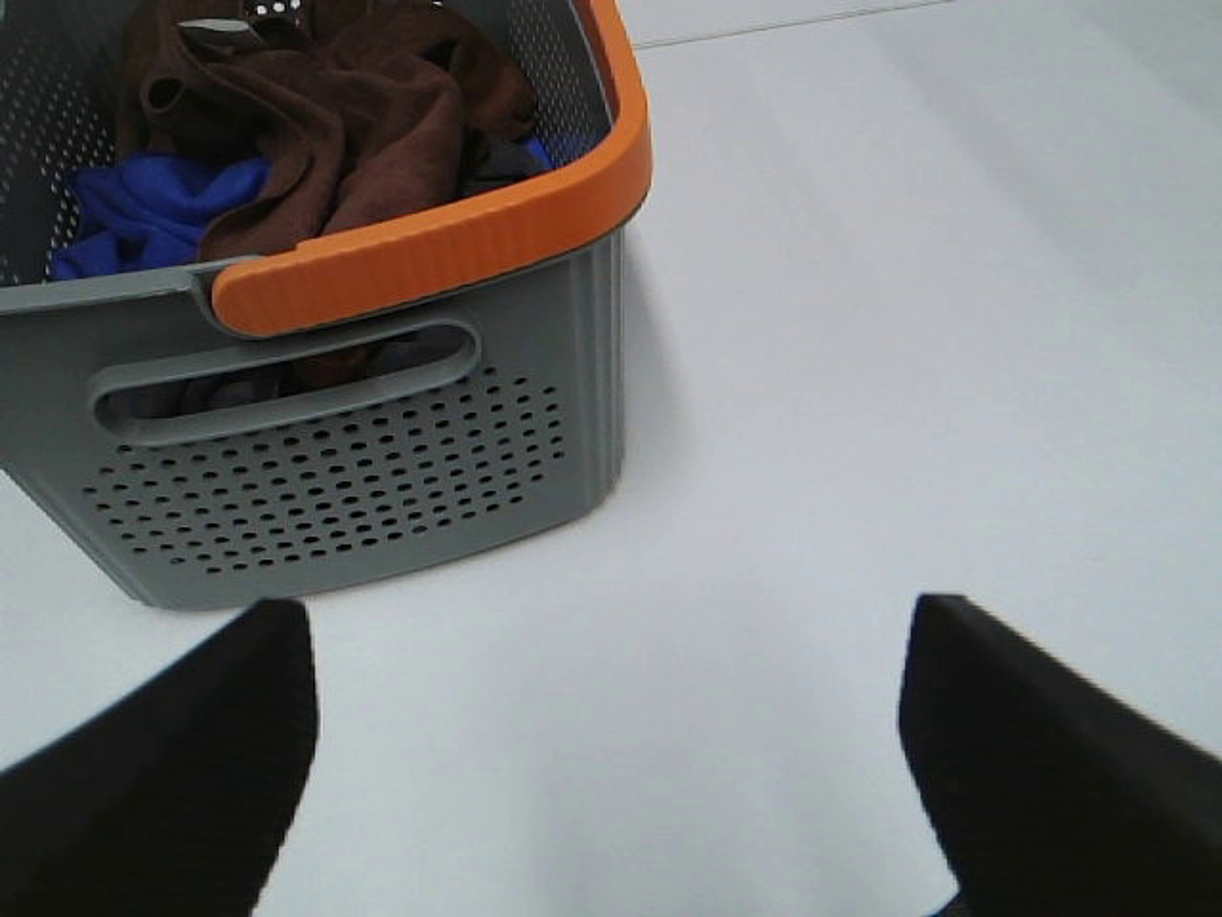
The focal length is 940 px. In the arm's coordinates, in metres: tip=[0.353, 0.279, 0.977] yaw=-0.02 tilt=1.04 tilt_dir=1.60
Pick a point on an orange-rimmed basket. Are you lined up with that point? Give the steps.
Orange-rimmed basket: pixel (430, 237)
Where the gripper would land if lowered vertically: below the picture
Error right in the picture ≈ -0.053 m
Error up in the picture ≈ 0.157 m
Picture right, in the arm's axes = (cos(yaw), sin(yaw)) = (cos(-0.02), sin(-0.02)) = (1.000, -0.020)
Picture up, in the arm's axes = (-sin(yaw), cos(yaw)) = (0.020, 1.000)
Move = error right × picture right + error up × picture up = -0.053 × (1.000, -0.020) + 0.157 × (0.020, 1.000) = (-0.050, 0.158) m
Target = tip + move = (0.353, 0.279) + (-0.050, 0.158) = (0.303, 0.437) m
Length of the move = √((-0.050)² + 0.158²) = 0.166 m
Lined up (within 0.02 m)? 0.166 ≥ 0.02, so no
